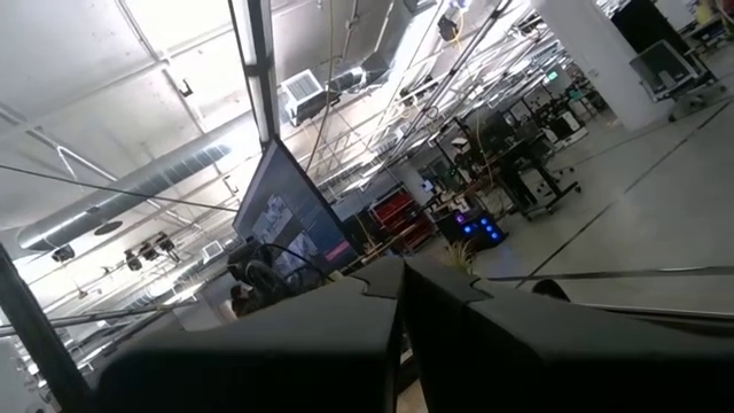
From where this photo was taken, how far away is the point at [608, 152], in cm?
Approximately 536.2 cm.
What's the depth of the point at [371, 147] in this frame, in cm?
Roughly 515.8 cm from the viewpoint.
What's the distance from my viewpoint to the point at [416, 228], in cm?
Approximately 509.7 cm.
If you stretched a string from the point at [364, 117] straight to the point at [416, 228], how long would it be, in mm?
1706 mm or so.
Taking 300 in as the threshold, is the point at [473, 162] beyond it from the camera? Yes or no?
No.
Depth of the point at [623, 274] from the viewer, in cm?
Somewhere near 239.9 cm.
